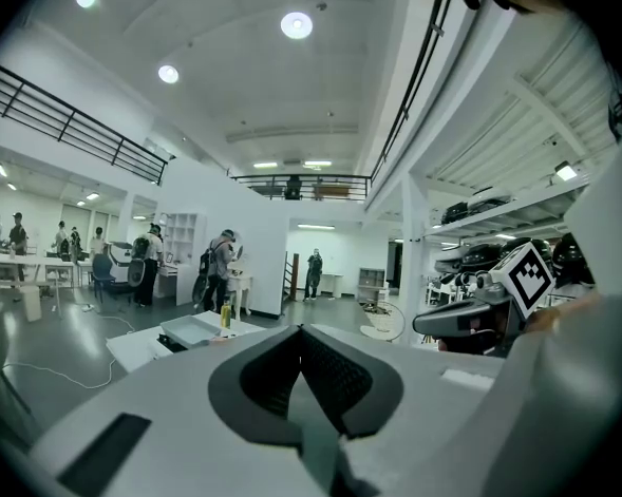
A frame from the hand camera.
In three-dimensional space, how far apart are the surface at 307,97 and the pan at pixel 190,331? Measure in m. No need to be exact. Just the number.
6.1

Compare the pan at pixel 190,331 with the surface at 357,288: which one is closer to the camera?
pan at pixel 190,331

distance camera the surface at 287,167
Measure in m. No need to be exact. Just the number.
7.2

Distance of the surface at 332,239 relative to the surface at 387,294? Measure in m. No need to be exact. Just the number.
2.6

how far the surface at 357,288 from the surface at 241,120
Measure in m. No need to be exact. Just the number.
7.4

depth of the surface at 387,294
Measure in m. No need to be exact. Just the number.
4.9

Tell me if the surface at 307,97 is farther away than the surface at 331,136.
no

